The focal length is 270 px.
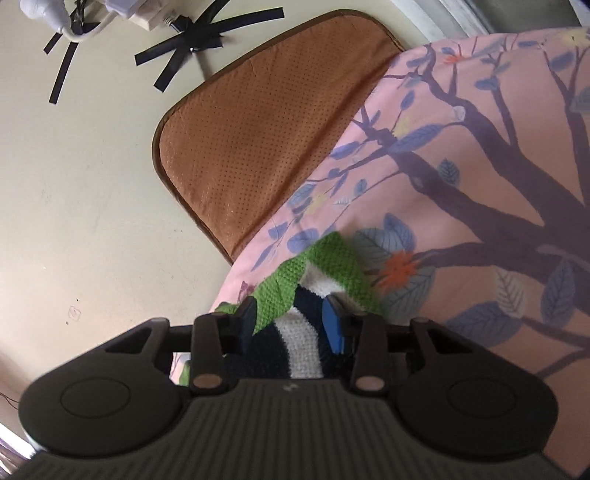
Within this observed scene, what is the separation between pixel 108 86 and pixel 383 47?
380 mm

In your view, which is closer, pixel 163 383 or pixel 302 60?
pixel 163 383

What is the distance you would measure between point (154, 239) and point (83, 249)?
13.1 centimetres

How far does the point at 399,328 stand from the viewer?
88mm

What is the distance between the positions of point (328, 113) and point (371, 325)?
0.292 meters

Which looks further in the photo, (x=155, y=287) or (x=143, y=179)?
(x=155, y=287)

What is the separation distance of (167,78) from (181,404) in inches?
14.35

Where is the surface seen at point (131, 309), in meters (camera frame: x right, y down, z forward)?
(-0.267, 0.118, 0.399)

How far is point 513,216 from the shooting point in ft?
0.304

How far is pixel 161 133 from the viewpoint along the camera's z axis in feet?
1.009

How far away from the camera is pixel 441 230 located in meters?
0.129

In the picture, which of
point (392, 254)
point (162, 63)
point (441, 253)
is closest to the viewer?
point (441, 253)

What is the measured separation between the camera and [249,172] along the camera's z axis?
0.336 meters

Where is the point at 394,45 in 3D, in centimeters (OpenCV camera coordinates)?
(14.8, -27.5, 29.9)

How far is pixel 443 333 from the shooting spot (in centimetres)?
7.7

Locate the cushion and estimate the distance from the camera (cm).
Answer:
[266, 133], 32.3 cm

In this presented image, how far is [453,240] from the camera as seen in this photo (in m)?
0.119

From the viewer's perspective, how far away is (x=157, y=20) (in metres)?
0.233
